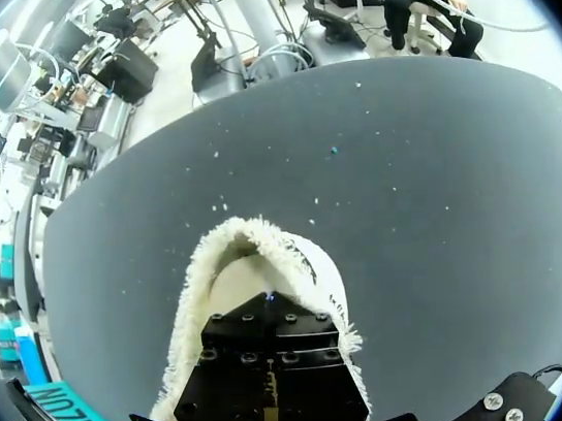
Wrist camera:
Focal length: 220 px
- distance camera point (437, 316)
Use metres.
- 0.095 metres
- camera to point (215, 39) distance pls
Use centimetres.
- 77.0 centimetres
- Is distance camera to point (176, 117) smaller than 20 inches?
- no
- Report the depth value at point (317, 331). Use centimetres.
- 7.3 centimetres
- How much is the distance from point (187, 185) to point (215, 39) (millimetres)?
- 1030 millimetres
